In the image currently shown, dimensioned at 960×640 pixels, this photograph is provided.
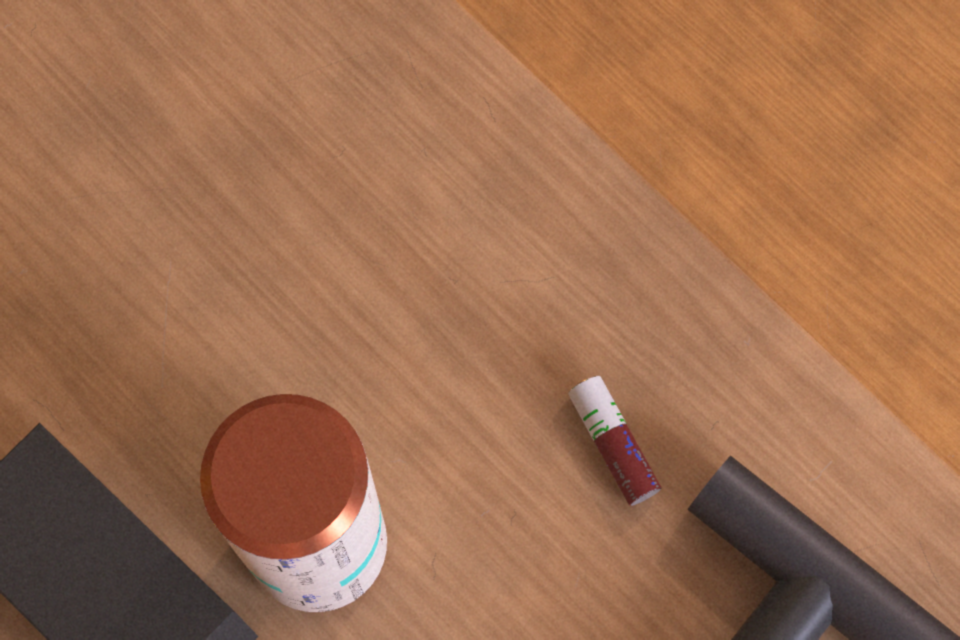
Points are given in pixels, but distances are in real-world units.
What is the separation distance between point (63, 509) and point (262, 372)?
0.375 feet

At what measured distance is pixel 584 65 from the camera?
1740mm

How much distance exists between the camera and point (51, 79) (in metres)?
0.755

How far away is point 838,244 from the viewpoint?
66.51 inches

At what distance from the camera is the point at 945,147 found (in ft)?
5.634

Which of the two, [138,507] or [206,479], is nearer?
[206,479]

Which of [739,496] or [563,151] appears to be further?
[563,151]

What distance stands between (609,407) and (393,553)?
10.0cm

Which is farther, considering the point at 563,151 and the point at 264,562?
the point at 563,151

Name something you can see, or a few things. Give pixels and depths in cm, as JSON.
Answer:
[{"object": "battery", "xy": [614, 440], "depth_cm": 69.7}]

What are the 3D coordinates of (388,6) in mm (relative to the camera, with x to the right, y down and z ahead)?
(-38, -131, 765)

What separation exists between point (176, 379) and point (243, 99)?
0.398 feet

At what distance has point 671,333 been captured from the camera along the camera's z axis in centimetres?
72.4

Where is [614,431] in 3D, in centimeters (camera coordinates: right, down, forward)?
(5.1, 4.3, 69.8)

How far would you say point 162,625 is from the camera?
0.621 metres

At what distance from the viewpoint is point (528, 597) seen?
694mm

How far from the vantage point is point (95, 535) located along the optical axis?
2.065 ft

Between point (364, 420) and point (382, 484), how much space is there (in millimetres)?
26
